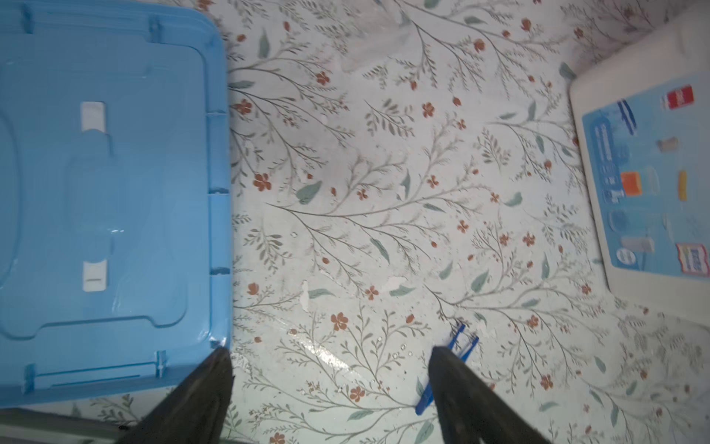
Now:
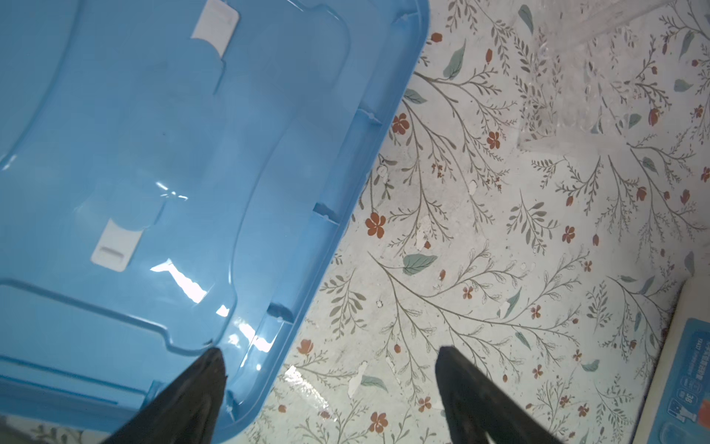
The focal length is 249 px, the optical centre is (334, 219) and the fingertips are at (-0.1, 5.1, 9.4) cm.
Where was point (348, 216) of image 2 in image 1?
[235, 186]
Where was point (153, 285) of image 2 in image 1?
[128, 290]
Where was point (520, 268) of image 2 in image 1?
[398, 155]
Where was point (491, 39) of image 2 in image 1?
[282, 14]
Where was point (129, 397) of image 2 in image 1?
[146, 369]
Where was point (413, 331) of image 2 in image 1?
[332, 242]
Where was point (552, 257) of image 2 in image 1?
[423, 134]
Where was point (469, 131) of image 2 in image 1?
[299, 83]
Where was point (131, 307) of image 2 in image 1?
[120, 310]
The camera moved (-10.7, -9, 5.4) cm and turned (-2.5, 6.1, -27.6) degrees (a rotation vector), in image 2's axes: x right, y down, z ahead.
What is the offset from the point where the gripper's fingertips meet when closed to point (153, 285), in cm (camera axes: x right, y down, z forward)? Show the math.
In image 1: (128, 290)
Lens distortion: small
Corrected for the turn = (128, 290) rotated by (2.5, -6.1, 27.6) degrees = (72, 165)
Parallax in y = 165 - 285 = -120 px
Pixels from centre = 165 - 219 = -54 px
Depth = (focal length · move down - pixels from centre · move ahead) / parallax = (249 · (-9) - (-54) · 5.4) / (-120) = (-2241 - (-291.6)) / (-120) = -1949.4 / (-120) = 16.2 cm
Right of the camera ≈ -11.7 cm
Down from the camera ≈ 4.0 cm
Offset = (right, down, depth) - fingertips = (-11.7, 4.0, 16.2) - (-0.1, 5.1, 9.4) = (-11.6, -1.1, 6.8) cm
Is that point where the fingertips would close? no
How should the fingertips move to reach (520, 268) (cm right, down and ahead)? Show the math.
In image 1: (398, 155)
Lens distortion: small
Corrected for the turn = (398, 155) rotated by (2.5, -6.1, 27.6) degrees = (396, 176)
Parallax in x = 396 - 520 = -124 px
Pixels from centre = 396 - 334 = 62 px
Depth = (focal length · move right - pixels from centre · move ahead) / parallax = (249 · (-10.7) - 62 · 5.4) / (-124) = (-2664.3 - 334.8) / (-124) = -2999.1 / (-124) = 24.2 cm
Right of the camera ≈ 18.2 cm
Down from the camera ≈ 4.5 cm
Offset = (right, down, depth) - fingertips = (18.2, 4.5, 24.2) - (-0.1, 5.1, 9.4) = (18.3, -0.6, 14.8) cm
Is that point where the fingertips would close? no
